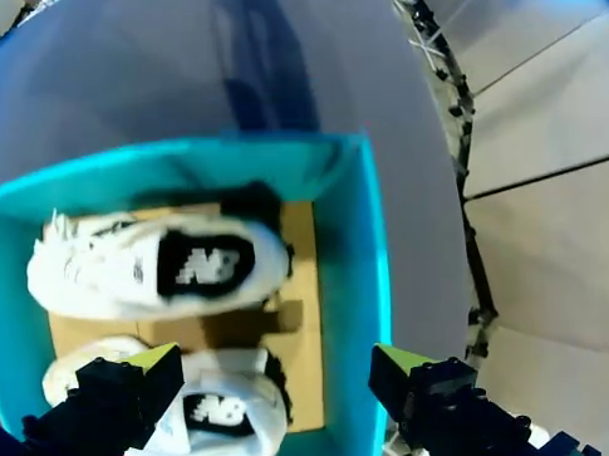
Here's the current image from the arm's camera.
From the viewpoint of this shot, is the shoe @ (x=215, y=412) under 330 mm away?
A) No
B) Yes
B) Yes
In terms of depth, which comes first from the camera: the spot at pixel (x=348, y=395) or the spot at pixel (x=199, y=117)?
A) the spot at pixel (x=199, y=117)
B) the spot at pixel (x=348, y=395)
B) the spot at pixel (x=348, y=395)
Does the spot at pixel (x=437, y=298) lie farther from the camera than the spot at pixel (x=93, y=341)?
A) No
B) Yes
B) Yes
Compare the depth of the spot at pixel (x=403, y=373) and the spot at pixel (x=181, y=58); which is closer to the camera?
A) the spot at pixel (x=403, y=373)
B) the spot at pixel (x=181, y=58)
A) the spot at pixel (x=403, y=373)
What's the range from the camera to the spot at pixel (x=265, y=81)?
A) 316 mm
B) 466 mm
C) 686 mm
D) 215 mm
A) 316 mm
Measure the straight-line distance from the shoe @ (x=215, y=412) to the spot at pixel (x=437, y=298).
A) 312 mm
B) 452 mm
A) 312 mm
